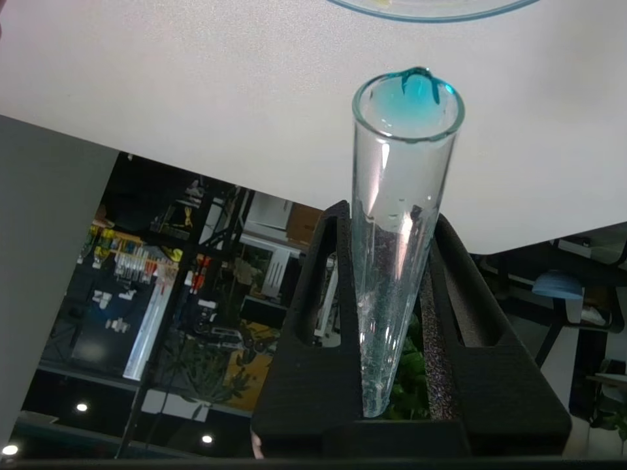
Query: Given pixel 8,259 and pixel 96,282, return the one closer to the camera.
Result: pixel 8,259
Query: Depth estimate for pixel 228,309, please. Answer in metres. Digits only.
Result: 2.9
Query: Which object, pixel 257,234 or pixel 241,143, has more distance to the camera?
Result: pixel 257,234
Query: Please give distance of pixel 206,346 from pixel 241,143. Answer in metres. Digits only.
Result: 3.0
